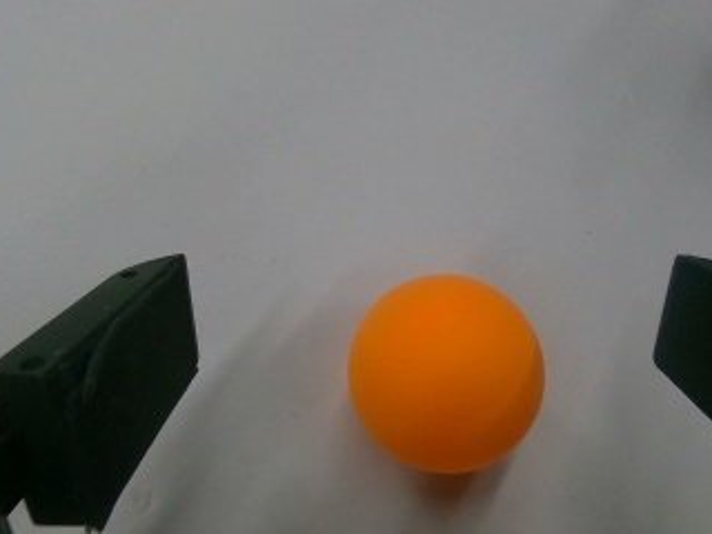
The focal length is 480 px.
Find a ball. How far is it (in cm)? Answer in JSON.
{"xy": [448, 374], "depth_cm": 8.5}
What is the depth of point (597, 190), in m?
0.158
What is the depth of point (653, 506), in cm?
10.9
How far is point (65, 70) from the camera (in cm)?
15.7
